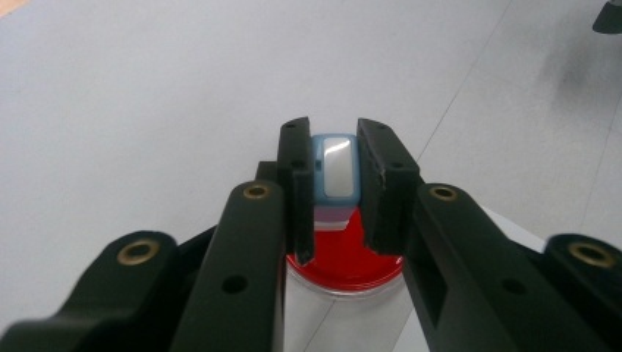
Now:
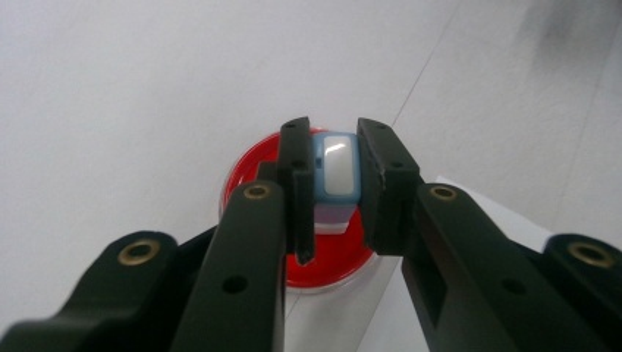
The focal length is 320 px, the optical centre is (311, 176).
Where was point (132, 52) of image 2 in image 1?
[185, 62]
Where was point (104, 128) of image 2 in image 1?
[155, 129]
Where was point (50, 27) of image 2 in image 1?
[111, 34]
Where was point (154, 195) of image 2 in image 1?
[199, 195]
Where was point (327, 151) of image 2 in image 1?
moved
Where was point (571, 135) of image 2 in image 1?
[588, 171]
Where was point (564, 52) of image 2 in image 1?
[579, 96]
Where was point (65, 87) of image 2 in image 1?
[120, 89]
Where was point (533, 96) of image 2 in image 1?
[552, 132]
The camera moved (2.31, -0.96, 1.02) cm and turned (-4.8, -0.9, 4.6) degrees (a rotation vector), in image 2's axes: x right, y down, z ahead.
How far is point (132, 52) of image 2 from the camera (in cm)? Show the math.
Match in image 1: (185, 62)
Lens distortion: small
Without the rotation = (185, 62) rotated by (4.8, 0.9, -4.6) degrees = (177, 42)
Shift in x = 177 − 132 = 45 px
Pixels from centre = 177 − 311 = -134 px
Depth = (focal length × move right − pixels from centre × move ahead) / shift = (320 × 2.31 − (-134) × 1.02) / 45 = (739.2 − (-136.68)) / 45 = 875.88 / 45 = 19.5 cm
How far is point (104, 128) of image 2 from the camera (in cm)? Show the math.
Match in image 1: (155, 129)
Lens distortion: small
Without the rotation = (155, 129) rotated by (4.8, 0.9, -4.6) degrees = (155, 114)
Shift in x = 155 − 104 = 51 px
Pixels from centre = 155 − 311 = -156 px
Depth = (focal length × move right − pixels from centre × move ahead) / shift = (320 × 2.31 − (-156) × 1.02) / 51 = (739.2 − (-159.12)) / 51 = 898.32 / 51 = 17.6 cm
